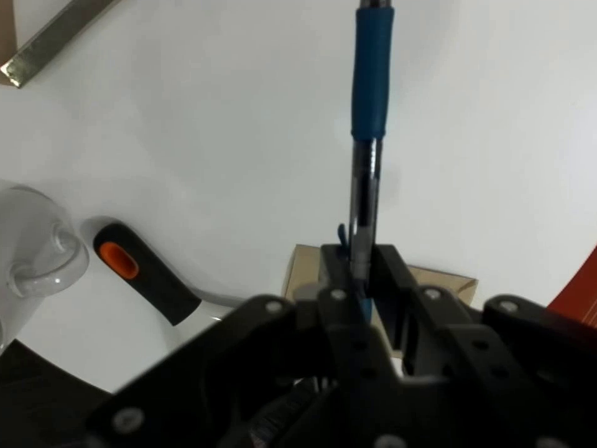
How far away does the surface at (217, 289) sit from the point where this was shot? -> ~419 mm.
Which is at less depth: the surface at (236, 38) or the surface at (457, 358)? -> The surface at (457, 358).
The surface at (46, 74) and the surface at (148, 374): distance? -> ~313 mm.
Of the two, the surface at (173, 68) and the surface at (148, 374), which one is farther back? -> The surface at (173, 68).
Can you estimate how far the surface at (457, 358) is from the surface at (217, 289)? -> ~342 mm.
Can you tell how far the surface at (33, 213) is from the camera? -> ~344 mm.
